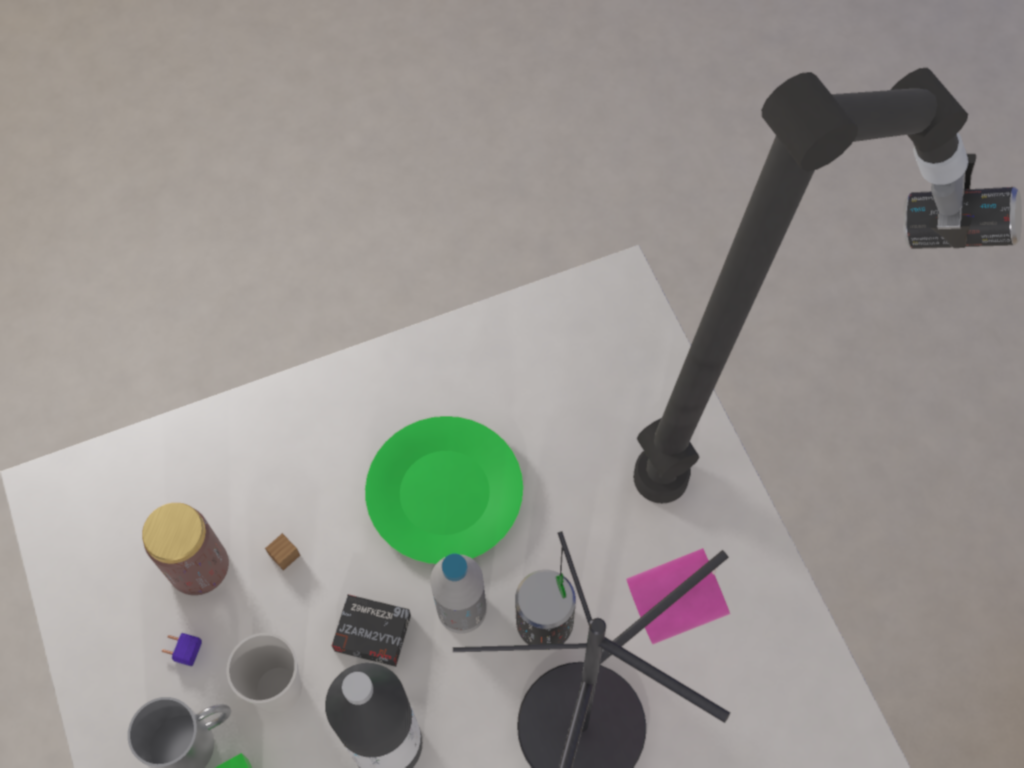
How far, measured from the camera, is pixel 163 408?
8.944ft

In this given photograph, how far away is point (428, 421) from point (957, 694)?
1.257 m

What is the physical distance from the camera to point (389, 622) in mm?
1665

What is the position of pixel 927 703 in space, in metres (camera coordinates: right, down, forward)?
(0.769, 0.592, 2.440)

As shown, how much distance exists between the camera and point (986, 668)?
8.092 ft

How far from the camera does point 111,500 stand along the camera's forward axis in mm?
1776

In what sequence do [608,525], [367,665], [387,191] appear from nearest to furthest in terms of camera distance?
1. [367,665]
2. [608,525]
3. [387,191]

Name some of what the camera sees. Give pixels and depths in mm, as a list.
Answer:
- cube (282, 551): 1709 mm
- mug (688, 606): 1413 mm

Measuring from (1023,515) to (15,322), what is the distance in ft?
6.950

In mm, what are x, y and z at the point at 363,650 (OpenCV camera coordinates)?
(-186, 334, 1650)

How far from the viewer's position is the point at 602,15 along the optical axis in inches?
124.47

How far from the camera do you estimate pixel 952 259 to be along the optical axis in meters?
2.852

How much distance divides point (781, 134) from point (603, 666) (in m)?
0.788

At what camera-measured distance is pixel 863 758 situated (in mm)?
1614

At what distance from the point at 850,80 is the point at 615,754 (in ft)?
6.486

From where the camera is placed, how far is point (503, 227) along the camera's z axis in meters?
2.905

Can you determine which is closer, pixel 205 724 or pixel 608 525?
pixel 205 724

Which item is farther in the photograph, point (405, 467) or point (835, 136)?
point (405, 467)
